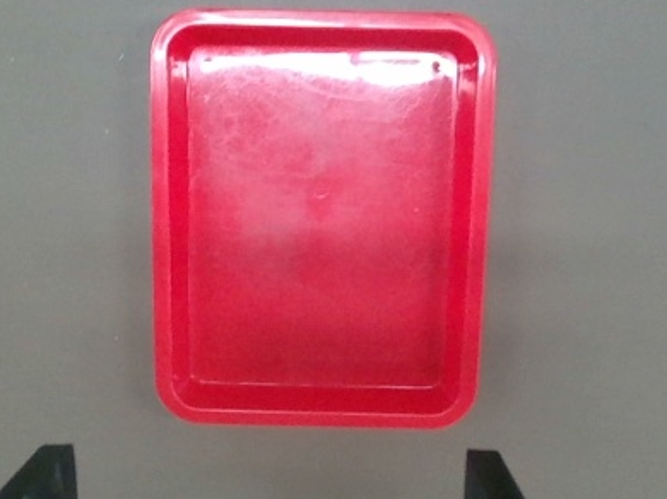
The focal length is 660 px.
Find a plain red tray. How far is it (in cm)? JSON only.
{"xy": [322, 139], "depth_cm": 54.1}
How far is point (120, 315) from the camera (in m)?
0.567
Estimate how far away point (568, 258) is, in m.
0.555
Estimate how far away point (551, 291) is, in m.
0.559
